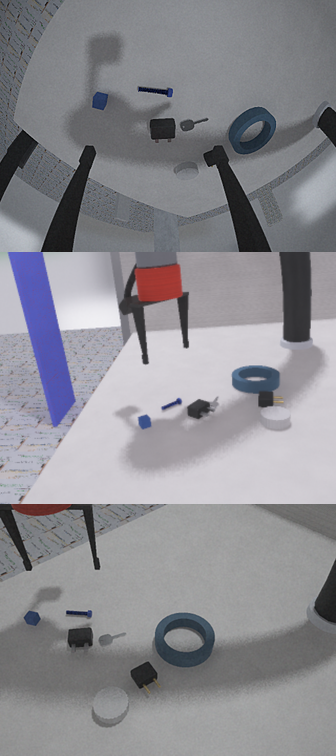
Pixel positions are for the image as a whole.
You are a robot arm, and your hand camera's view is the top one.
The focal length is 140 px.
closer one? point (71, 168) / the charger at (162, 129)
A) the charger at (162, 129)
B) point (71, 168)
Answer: A
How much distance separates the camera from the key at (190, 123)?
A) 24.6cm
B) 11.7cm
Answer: A
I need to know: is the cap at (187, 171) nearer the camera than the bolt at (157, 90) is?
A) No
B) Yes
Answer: A
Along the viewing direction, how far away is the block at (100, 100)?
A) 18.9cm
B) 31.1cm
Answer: A
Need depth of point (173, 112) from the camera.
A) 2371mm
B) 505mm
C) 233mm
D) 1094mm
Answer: C
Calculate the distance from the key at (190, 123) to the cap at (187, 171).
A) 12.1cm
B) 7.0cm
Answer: A
